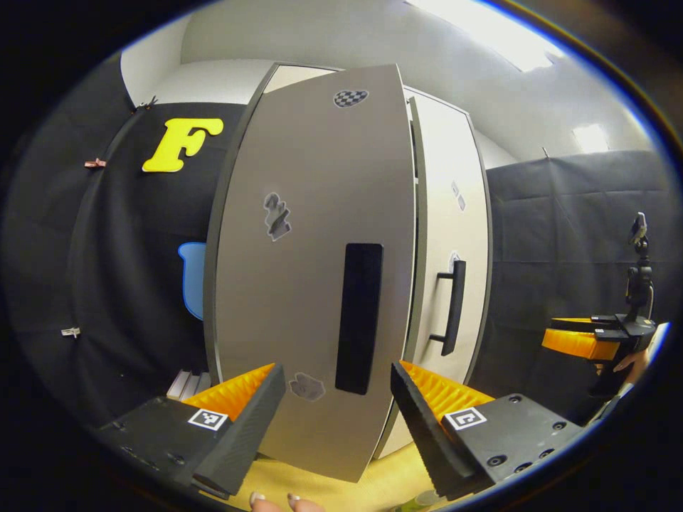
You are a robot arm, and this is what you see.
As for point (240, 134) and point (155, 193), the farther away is point (155, 193).
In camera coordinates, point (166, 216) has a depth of 25 in.
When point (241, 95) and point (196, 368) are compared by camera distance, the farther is point (241, 95).
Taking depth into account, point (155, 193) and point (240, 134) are 22 in apart.
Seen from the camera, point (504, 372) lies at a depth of 29 in.
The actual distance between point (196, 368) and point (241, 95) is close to 57 in.
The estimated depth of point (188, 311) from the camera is 27 in.
